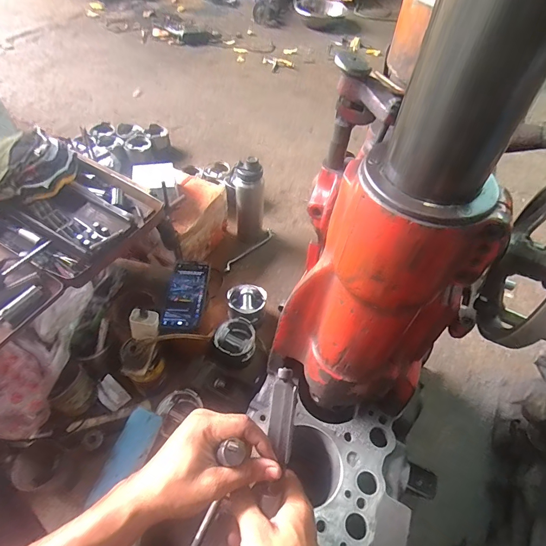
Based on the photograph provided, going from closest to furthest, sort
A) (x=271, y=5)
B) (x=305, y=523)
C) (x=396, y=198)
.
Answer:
(x=396, y=198)
(x=305, y=523)
(x=271, y=5)

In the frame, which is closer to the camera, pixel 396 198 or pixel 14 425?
pixel 396 198

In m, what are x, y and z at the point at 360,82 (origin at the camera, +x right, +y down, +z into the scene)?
(0.066, -0.145, 0.274)

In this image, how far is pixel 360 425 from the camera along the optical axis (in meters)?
0.48

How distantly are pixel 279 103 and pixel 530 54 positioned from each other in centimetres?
161.5

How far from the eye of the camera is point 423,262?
0.773 ft

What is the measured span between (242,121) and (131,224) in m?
1.10

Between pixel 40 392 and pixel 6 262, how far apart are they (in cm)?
26.4

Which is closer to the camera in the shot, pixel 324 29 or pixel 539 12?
pixel 539 12

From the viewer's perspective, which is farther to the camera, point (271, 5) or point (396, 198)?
point (271, 5)

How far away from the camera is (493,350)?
90.7cm

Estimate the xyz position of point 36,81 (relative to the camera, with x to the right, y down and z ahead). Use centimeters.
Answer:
(-103.7, -84.0, 158.6)

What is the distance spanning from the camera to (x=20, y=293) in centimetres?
51.2

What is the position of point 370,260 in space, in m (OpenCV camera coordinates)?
(0.069, -0.009, 0.253)

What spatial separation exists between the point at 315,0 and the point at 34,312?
253.1 centimetres

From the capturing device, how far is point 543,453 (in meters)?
0.63

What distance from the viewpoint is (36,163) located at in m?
0.58

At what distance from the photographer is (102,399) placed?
800 millimetres

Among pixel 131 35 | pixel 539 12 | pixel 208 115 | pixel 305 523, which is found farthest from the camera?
pixel 131 35

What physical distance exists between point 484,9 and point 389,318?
20.8 cm

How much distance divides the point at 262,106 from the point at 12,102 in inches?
40.28

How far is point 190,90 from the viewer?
168.5 centimetres

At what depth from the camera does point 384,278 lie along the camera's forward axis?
258 millimetres
